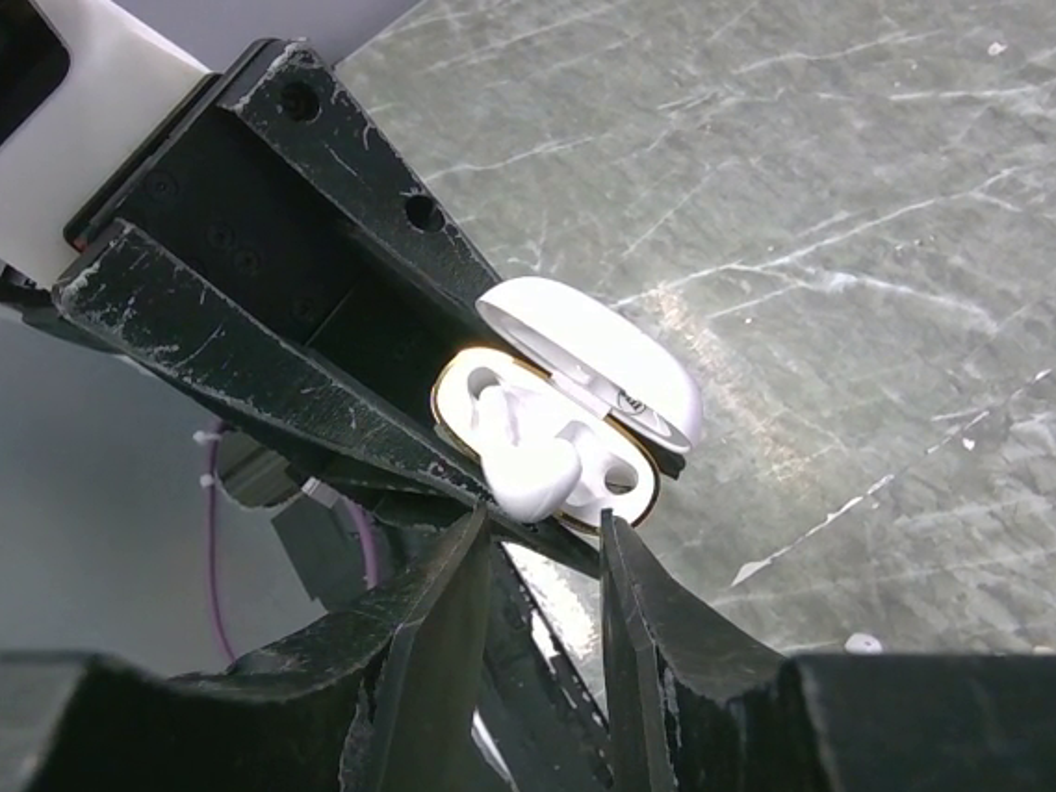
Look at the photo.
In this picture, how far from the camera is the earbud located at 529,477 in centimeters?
It's roughly 14.1 cm from the lens.
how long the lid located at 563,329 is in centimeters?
It comes to about 4.9 cm.
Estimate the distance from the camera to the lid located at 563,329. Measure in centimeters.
Estimated at 14.3 cm.
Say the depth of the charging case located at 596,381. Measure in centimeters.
Looks like 15.1 cm.
